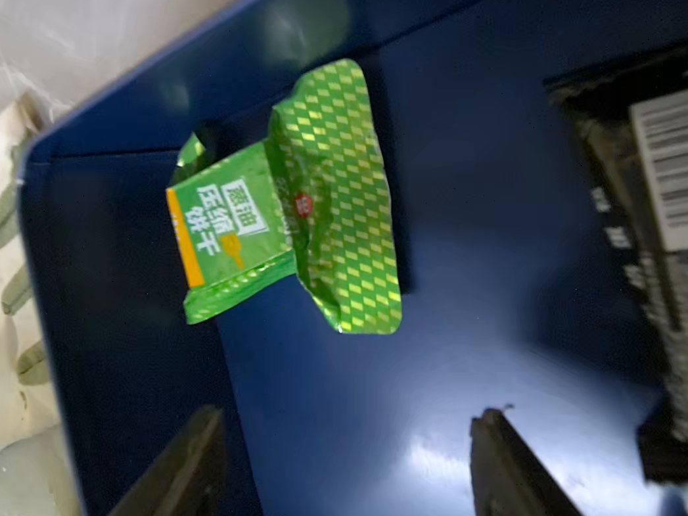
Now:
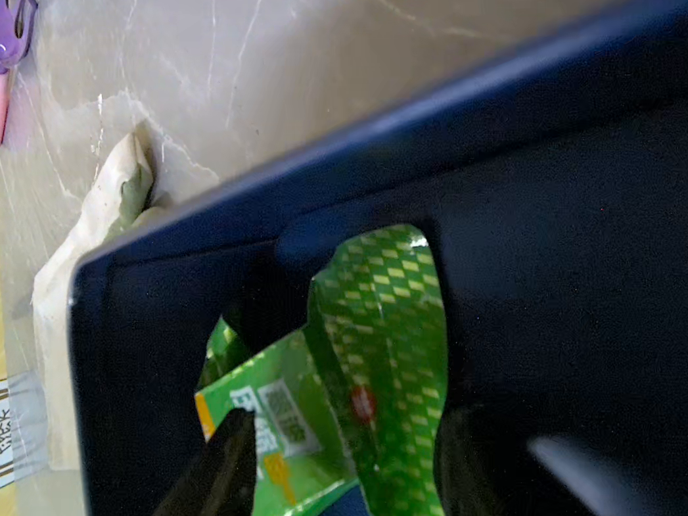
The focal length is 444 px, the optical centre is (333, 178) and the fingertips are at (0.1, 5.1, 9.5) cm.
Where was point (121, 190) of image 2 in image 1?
[11, 155]
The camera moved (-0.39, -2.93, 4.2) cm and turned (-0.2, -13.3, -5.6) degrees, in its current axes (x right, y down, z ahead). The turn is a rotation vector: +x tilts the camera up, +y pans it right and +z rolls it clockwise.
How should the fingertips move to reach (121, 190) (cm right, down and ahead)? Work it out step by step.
In image 1: (11, 155)
Lens distortion: small
With the camera's turn undone = (11, 155) rotated by (0.2, 13.3, 5.6) degrees = (151, 133)
Parallax in y = 133 - 190 = -57 px
Pixels from centre = 133 - 178 = -45 px
Depth = (focal length * move down - pixels from centre * move ahead) / parallax = (444 * (-2.93) - (-45) * 4.2) / (-57) = (-1300.92 - (-189)) / (-57) = -1111.92 / (-57) = 19.5 cm
Right of the camera = (x - centre x) * depth / focal length = (121 - 333) * 19.5 / 444 = -9.3 cm
Down from the camera = (y - centre y) * depth / focal length = (190 - 178) * 19.5 / 444 = 0.5 cm
Offset = (right, down, depth) - fingertips = (-9.3, 0.5, 19.5) - (0.1, 5.1, 9.5) = (-9.4, -4.6, 10.0) cm
Would the fingertips close on that exact spot? no
